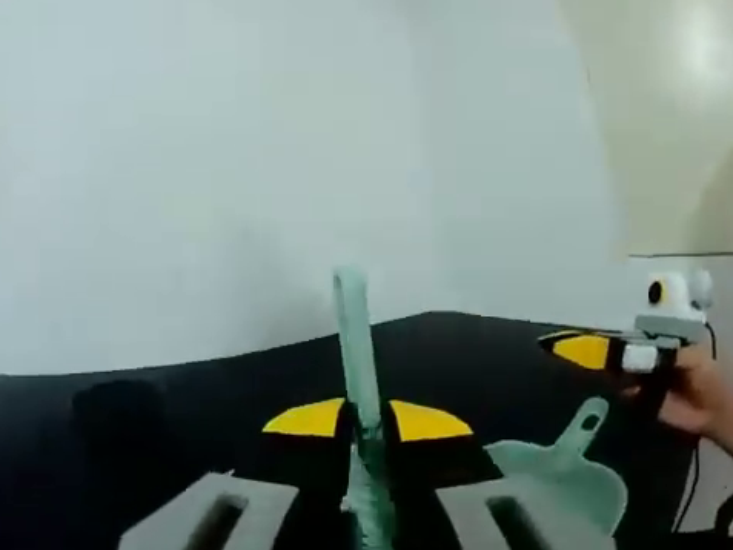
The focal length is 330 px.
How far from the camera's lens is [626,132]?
1.439 ft

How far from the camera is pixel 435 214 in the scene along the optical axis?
912mm

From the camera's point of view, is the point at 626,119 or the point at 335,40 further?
the point at 335,40

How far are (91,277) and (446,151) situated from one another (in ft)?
3.041

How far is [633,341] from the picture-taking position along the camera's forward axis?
0.674 ft

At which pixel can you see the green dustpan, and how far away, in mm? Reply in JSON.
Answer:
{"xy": [561, 470], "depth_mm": 203}

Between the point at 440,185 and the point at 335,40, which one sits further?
the point at 440,185

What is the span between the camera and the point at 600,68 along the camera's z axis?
43.7 centimetres

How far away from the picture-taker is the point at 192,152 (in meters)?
0.552

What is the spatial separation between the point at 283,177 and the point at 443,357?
487 millimetres

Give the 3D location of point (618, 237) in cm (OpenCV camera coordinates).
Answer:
(50.1, -6.5, 50.2)

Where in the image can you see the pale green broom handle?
(355, 337)

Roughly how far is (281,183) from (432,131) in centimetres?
49.6

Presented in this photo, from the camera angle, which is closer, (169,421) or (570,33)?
(169,421)

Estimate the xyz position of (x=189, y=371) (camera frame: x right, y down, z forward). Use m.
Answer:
(-0.319, 0.179, 0.511)

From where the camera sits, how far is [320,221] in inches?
28.42

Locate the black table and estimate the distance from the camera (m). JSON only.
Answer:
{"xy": [220, 381], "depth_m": 0.474}

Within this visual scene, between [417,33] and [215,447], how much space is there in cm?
117.9

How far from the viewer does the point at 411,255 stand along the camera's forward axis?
2.864 ft

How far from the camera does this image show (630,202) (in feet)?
1.528
